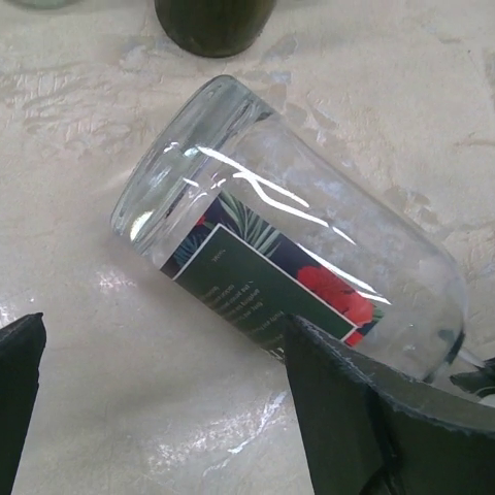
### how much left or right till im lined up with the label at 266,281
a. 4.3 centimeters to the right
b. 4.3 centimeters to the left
a

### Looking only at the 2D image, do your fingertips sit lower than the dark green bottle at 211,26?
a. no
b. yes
b

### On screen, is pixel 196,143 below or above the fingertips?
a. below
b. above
b

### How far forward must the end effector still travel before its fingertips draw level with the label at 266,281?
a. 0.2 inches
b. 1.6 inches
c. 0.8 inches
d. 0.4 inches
b

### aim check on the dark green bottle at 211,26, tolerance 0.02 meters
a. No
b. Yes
a

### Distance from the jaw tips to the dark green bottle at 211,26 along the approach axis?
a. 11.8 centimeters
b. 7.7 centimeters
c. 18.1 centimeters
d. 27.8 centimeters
c

